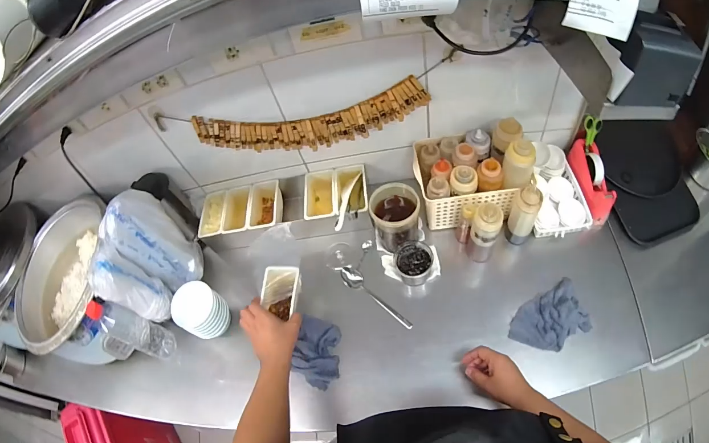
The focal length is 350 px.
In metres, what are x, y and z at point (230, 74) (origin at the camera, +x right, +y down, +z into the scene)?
(-0.236, -0.283, 0.600)

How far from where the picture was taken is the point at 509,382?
0.482 m

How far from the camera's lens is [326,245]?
2.700 feet

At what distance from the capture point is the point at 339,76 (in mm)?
628

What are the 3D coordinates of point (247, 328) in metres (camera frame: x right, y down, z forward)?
(-0.201, 0.199, 0.612)

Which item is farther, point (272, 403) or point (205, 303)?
point (205, 303)

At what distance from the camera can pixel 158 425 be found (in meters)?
1.154

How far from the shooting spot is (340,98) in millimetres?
671

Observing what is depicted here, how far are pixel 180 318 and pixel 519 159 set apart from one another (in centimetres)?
78.2

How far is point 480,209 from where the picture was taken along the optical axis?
2.101ft

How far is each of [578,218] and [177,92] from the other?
0.941 metres

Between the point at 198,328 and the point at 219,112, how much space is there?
1.500 ft

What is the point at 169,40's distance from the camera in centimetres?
23.1

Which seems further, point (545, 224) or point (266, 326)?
point (545, 224)

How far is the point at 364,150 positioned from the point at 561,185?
0.506 metres

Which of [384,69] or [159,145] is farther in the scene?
[159,145]

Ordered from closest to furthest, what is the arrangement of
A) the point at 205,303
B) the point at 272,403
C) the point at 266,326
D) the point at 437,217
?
the point at 272,403
the point at 266,326
the point at 205,303
the point at 437,217

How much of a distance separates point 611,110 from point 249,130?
0.677 metres

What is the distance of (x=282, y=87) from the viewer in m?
0.638

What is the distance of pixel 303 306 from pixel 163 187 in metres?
0.450

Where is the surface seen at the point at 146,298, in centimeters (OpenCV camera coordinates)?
(-45.4, 16.3, 65.6)

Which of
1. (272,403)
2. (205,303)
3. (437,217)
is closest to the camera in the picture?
(272,403)

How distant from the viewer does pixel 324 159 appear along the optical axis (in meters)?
0.854
